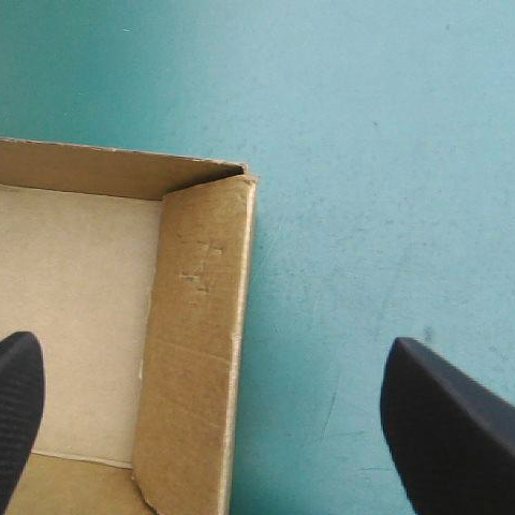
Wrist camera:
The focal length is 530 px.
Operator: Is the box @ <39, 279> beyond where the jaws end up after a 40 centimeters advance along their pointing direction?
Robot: no
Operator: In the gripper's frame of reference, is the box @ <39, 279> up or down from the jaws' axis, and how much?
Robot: down by 8.9 centimeters
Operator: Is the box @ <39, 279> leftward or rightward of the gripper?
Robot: left
